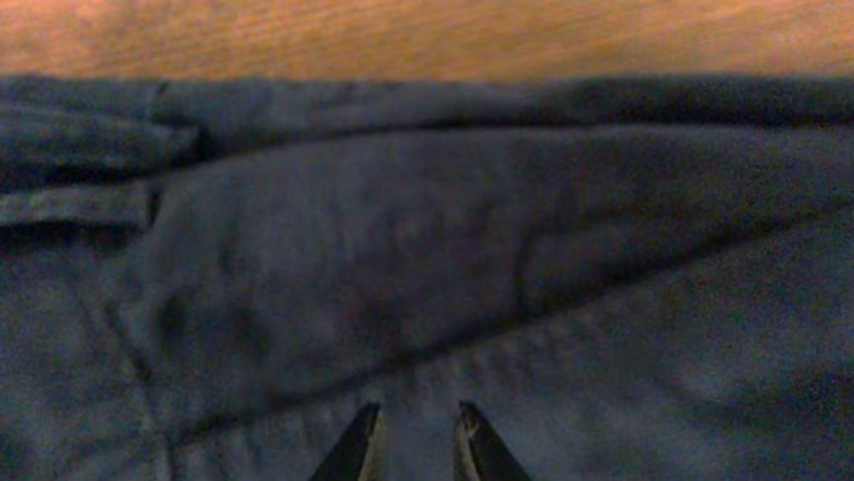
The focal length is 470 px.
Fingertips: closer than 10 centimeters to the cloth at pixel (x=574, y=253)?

yes

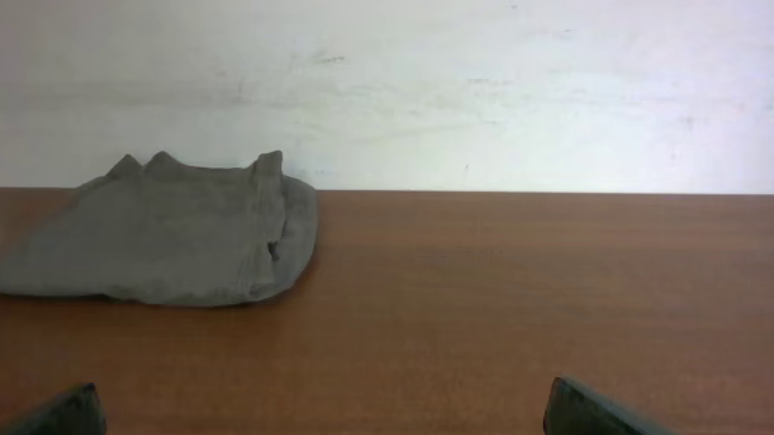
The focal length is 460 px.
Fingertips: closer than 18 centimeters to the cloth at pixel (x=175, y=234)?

no

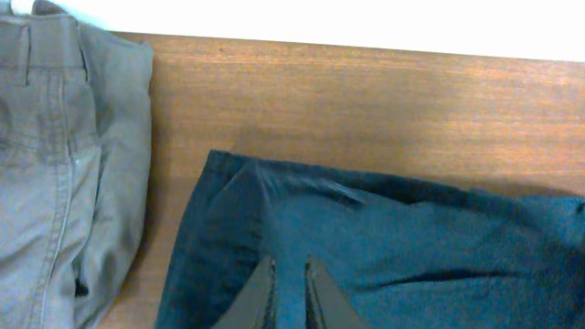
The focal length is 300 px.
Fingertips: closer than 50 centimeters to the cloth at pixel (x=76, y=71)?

yes

